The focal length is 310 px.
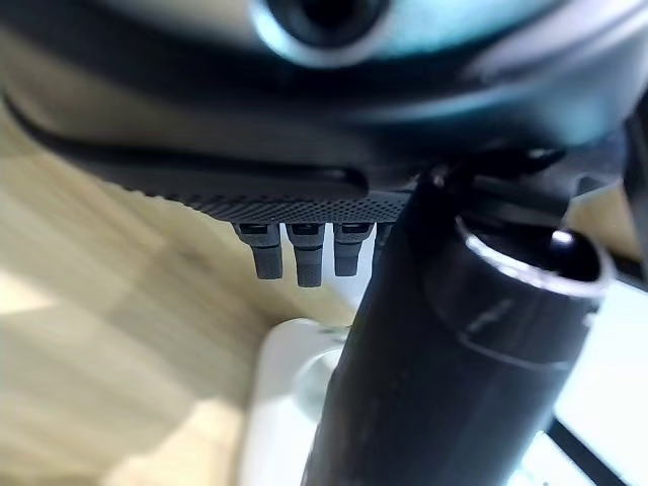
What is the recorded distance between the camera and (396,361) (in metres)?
0.066

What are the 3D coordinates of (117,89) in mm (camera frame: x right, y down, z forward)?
(-33, -26, 47)

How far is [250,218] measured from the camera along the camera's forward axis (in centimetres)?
9.4

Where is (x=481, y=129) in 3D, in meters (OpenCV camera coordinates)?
(0.024, -0.022, 0.052)

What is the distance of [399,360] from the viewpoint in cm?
6.6

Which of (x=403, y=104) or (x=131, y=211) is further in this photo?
(x=131, y=211)

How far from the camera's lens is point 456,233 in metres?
0.055

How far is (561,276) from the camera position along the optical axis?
52mm

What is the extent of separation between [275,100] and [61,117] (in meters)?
0.037

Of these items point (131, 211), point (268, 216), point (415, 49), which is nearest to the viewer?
point (415, 49)

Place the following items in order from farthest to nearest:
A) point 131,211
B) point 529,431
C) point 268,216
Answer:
point 131,211 > point 268,216 > point 529,431

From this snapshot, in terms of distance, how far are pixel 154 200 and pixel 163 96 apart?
25.6cm

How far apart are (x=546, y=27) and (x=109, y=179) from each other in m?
0.079

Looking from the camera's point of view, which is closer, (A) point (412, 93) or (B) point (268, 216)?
(A) point (412, 93)

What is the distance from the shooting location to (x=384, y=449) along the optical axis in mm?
71

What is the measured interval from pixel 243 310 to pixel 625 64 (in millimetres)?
272

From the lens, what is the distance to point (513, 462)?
6.7cm

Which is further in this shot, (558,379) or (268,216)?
(268,216)

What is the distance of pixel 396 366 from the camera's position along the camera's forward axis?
0.066 meters

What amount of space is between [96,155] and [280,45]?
41 millimetres

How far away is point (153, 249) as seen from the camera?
231 mm

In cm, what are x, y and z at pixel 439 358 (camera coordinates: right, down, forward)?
(2.0, 2.0, 6.1)

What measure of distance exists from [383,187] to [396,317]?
0.092 ft
